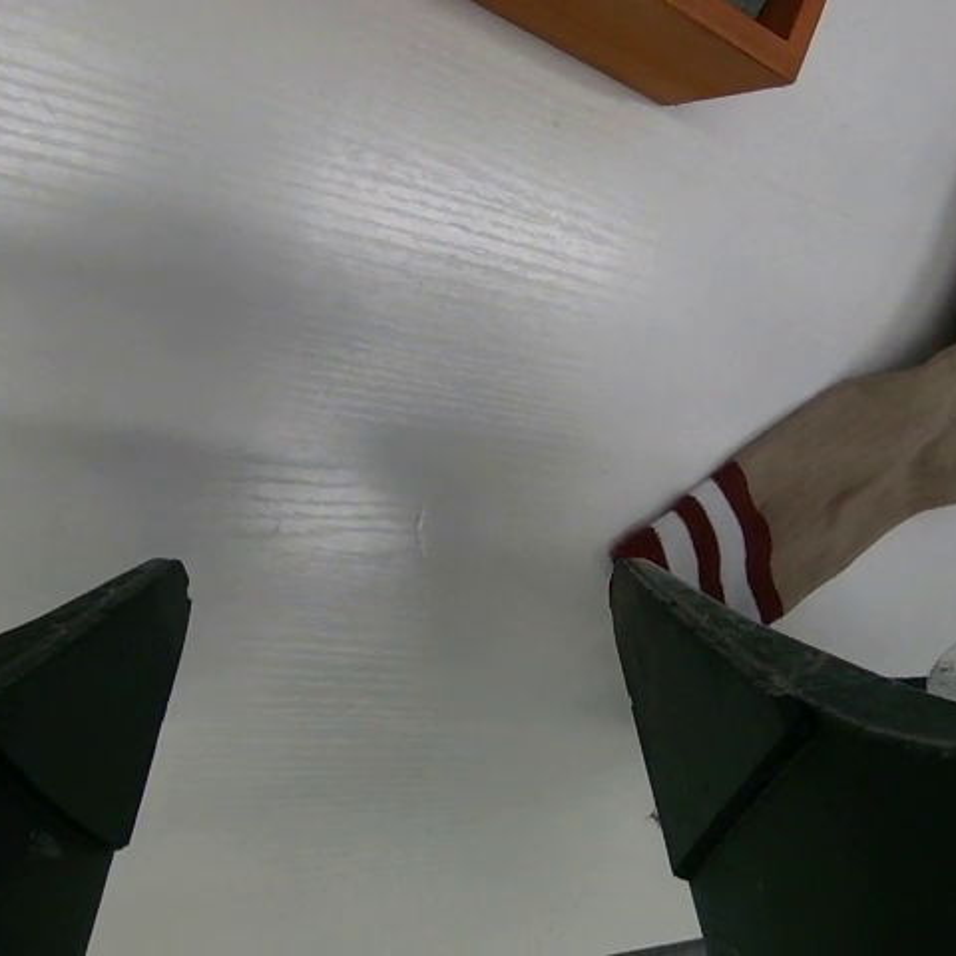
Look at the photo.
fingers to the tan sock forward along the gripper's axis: 12 cm
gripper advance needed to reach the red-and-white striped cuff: 8 cm
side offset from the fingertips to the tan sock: right 19 cm
